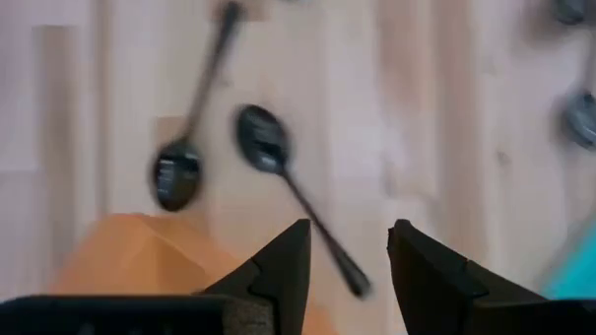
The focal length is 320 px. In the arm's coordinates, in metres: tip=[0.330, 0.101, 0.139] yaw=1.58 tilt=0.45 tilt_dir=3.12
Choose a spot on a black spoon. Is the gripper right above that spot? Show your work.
Black spoon: pixel (281, 167)
Spot straight below the gripper: (330, 220)
Error right in the image ≈ -0.039 m
Error up in the image ≈ 0.040 m
Image right, in the arm's axes = (cos(yaw), sin(yaw)) = (cos(1.58), sin(1.58)) = (-0.009, 1.000)
Image up, in the arm's axes = (-sin(yaw), cos(yaw)) = (-1.000, -0.009)
Move = error right · image right + error up · image up = -0.039 · (-0.009, 1.000) + 0.040 · (-1.000, -0.009) = (-0.040, -0.039) m
Goal = tip + move = (0.330, 0.101) + (-0.040, -0.039) = (0.290, 0.062) m
Length of the move = √((-0.040)² + (-0.039)²) = 0.056 m
Lined up (within 0.02 m)? 0.056 ≥ 0.02, so no
